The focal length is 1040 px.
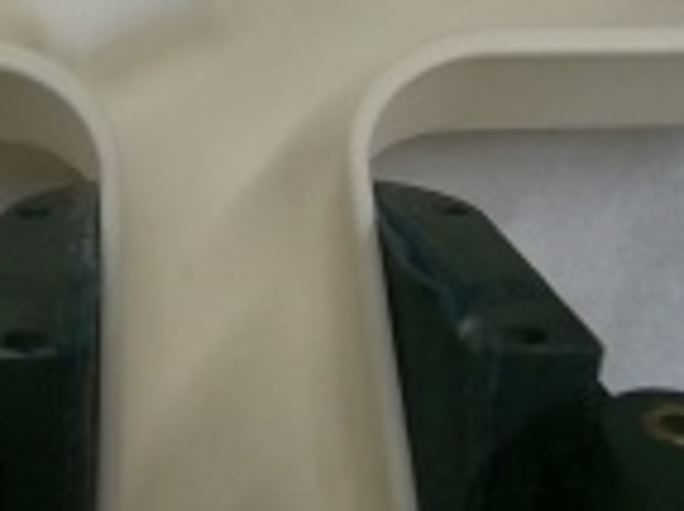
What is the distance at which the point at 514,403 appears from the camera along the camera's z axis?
7.3cm

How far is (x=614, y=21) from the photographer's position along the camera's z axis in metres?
0.124

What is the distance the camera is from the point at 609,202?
0.453 feet

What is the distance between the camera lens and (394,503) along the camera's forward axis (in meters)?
0.088

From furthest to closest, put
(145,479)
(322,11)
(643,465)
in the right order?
(322,11) > (145,479) > (643,465)

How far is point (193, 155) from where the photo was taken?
0.350 feet

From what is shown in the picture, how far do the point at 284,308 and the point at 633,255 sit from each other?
0.055 metres

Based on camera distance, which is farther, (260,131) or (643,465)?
(260,131)

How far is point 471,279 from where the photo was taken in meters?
0.082

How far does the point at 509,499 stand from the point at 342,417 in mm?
25

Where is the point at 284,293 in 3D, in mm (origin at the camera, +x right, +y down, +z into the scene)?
(-6, 4, 101)

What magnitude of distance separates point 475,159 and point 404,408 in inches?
2.17

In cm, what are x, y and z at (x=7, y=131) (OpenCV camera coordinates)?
(-3.4, -1.3, 10.1)

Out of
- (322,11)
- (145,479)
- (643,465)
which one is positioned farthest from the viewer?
(322,11)

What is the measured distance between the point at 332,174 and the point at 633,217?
0.050m

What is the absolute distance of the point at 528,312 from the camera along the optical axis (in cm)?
7.8

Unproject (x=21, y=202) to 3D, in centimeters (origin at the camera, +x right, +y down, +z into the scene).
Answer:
(-3.1, -0.5, 9.7)

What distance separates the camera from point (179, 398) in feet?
0.313

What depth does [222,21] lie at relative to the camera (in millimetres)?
113

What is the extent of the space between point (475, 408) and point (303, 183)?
0.040 metres

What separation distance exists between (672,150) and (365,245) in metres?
0.063

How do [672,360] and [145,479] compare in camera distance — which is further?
[672,360]
